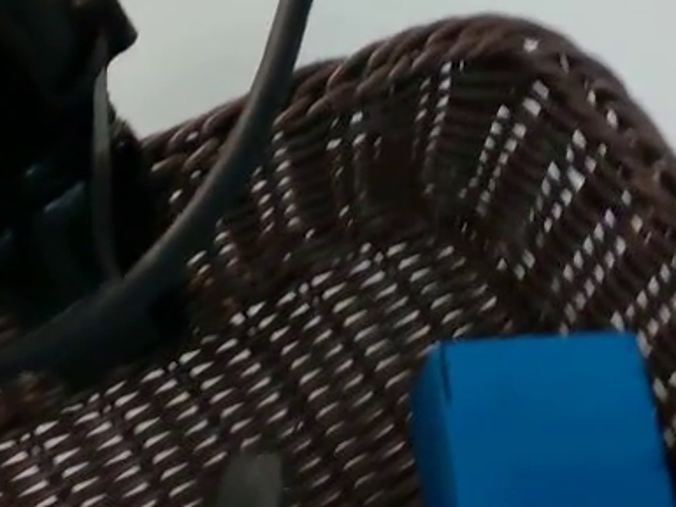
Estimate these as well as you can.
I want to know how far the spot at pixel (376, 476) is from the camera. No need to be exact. 390mm
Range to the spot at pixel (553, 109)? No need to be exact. 367mm
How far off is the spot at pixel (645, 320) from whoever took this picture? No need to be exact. 370mm
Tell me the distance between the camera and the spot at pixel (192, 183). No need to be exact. 330mm
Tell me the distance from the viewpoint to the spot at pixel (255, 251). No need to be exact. 394mm
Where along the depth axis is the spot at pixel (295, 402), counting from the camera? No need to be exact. 400mm
